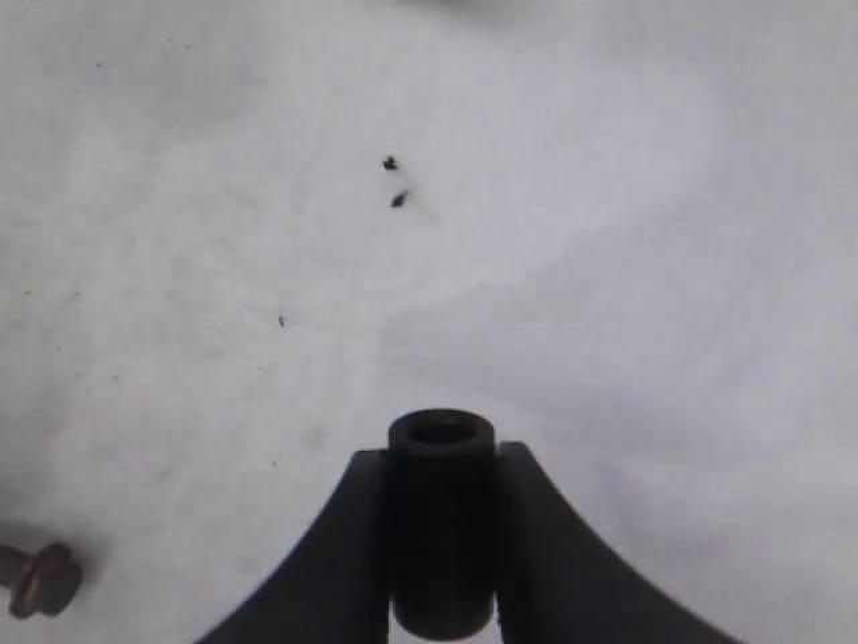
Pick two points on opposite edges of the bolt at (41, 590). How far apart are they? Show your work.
Real size ≈ 1.7 cm
Edge pixels: (40, 551), (43, 614)
Size in the image = √((43 - 40)² + (614 - 551)²) = 63 px
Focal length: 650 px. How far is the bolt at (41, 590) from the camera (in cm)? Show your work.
Distance from the camera = focal length × real size / size in the image = 650 × 1.7 / 63 = 17.5 cm
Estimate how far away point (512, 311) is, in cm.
18.7
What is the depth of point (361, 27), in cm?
17.6
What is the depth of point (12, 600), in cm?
17.6
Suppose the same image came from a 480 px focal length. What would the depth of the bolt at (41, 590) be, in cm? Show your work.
Distance from the camera = focal length × real size / size in the image = 480 × 1.7 / 63 = 13.0 cm
